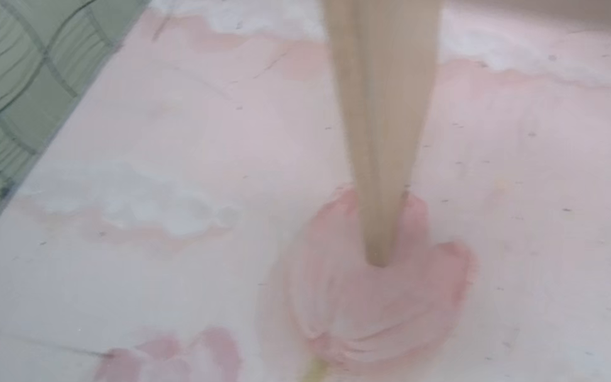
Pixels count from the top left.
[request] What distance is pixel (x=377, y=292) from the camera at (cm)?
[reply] 24.6cm
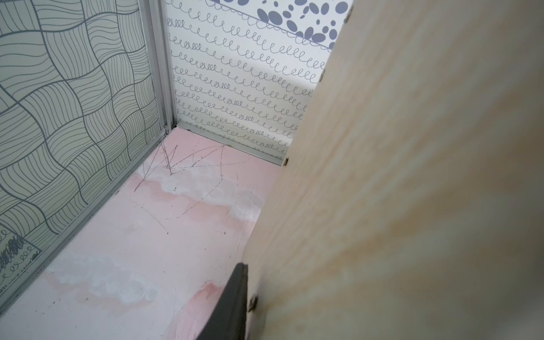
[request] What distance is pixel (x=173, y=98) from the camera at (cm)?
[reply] 47.0cm
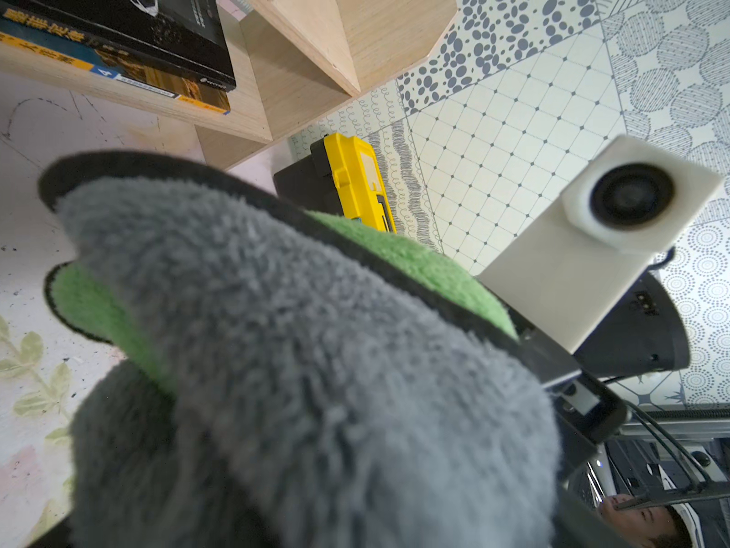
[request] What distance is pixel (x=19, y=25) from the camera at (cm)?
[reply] 14.5cm
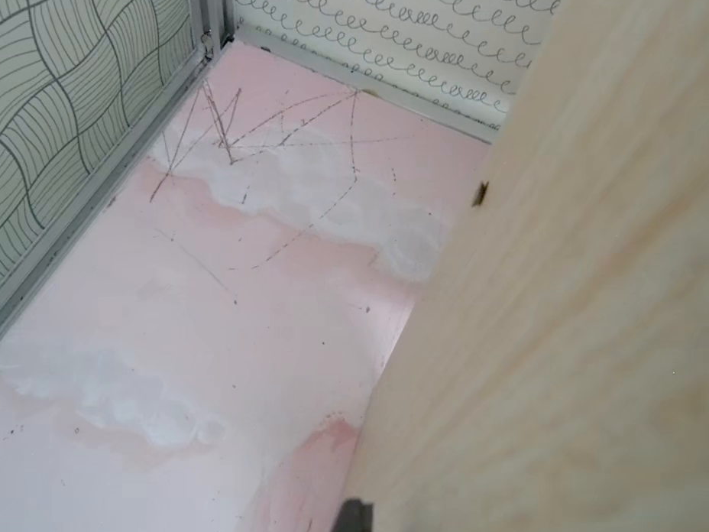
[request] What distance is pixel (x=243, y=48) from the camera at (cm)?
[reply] 49.5cm
